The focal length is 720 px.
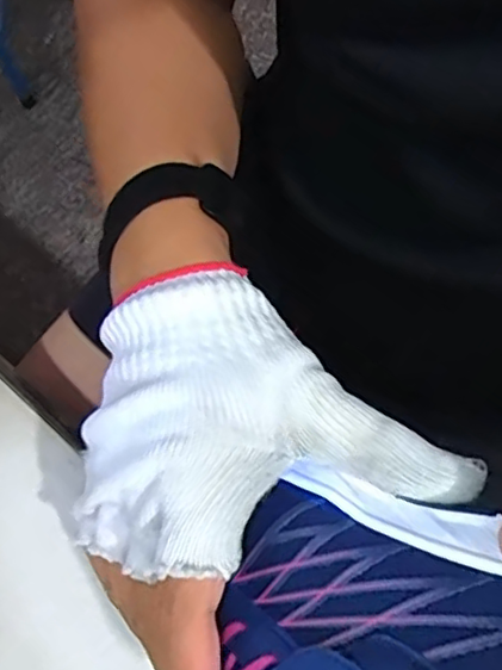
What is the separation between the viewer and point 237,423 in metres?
0.269

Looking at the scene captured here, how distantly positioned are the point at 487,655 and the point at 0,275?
3.379 feet

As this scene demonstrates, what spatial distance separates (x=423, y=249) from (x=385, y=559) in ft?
0.597

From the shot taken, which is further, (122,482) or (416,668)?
(122,482)

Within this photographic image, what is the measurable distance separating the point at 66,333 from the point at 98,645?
0.259 meters

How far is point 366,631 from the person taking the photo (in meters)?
0.243

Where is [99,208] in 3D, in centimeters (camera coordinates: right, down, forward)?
(-25.9, -21.8, 119.4)

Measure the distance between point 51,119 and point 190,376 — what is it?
3.611 feet

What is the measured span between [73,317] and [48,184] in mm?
713

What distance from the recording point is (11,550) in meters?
0.363

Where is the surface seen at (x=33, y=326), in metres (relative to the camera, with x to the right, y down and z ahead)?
(-0.354, -0.015, 1.141)

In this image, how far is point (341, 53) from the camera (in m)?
0.290

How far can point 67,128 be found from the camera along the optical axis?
1.238m

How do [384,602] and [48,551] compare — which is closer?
[384,602]

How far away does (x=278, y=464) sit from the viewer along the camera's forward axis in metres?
0.277

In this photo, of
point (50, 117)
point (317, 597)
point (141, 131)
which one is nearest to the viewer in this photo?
point (317, 597)

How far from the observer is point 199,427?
267 mm

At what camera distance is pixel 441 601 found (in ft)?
0.784

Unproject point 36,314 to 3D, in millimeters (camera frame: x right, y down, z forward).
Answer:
(-350, -35, 1141)

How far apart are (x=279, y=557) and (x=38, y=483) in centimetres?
15.7

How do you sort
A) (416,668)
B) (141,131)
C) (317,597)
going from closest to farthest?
(416,668) < (317,597) < (141,131)

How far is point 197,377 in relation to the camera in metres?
0.277

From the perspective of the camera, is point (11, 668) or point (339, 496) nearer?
point (339, 496)
